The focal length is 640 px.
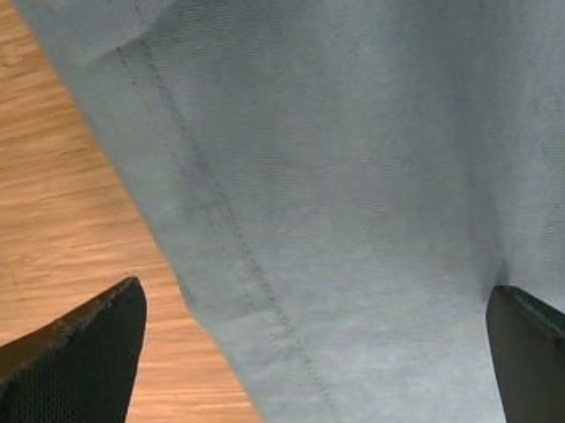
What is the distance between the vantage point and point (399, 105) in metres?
0.14

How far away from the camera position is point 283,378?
19.6cm

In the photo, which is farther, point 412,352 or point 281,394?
point 281,394

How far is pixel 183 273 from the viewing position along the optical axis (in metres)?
0.18

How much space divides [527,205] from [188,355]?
4.61 inches

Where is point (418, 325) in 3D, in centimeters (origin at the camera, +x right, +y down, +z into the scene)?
(3.7, 3.1, 16.9)

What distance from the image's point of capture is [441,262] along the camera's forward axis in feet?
0.51

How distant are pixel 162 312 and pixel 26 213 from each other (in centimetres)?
4.8

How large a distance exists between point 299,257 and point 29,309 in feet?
0.33

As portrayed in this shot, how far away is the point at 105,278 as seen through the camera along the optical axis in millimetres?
194

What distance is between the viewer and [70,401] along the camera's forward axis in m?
0.11

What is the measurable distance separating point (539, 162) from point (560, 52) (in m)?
0.03

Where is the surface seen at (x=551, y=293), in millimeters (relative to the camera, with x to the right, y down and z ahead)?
(66, 20, 151)

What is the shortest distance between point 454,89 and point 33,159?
4.41 inches

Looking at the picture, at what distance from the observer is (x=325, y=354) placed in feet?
0.61

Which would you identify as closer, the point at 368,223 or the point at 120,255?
the point at 368,223

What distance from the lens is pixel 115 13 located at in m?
0.13

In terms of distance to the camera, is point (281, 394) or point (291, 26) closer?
point (291, 26)

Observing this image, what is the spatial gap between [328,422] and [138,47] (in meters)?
0.13

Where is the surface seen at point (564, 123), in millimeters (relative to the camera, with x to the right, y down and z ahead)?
(58, -18, 127)

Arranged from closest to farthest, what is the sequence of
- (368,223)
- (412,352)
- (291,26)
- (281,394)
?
(291,26) → (368,223) → (412,352) → (281,394)

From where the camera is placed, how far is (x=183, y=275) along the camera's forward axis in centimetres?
18.2

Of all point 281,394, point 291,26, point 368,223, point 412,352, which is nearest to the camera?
point 291,26
